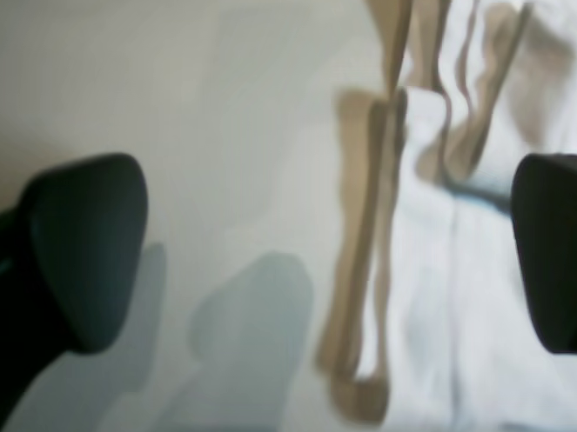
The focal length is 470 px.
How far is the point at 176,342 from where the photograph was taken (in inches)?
7.19

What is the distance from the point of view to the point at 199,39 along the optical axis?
196 mm

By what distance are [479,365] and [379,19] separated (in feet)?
0.540

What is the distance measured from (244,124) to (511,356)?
0.159 meters

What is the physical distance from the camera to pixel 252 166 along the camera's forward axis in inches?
7.74

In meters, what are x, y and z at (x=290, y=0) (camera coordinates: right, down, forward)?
(0.001, -0.094, 0.206)

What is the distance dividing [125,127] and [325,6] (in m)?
0.100

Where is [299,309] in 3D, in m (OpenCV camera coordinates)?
(0.005, 0.037, 0.190)

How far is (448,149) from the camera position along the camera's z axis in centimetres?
20.7

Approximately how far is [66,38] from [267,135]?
8.3 cm

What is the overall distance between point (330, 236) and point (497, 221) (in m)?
0.079

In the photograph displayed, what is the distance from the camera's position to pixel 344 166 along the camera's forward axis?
0.670 feet

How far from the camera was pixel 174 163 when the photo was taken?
18.8cm

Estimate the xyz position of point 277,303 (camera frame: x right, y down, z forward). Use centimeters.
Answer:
(-0.4, 3.5, 19.0)

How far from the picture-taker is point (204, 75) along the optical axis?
19.5cm

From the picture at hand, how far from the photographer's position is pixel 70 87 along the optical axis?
18.5 centimetres

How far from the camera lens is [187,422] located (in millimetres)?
178

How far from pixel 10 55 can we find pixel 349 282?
154 millimetres
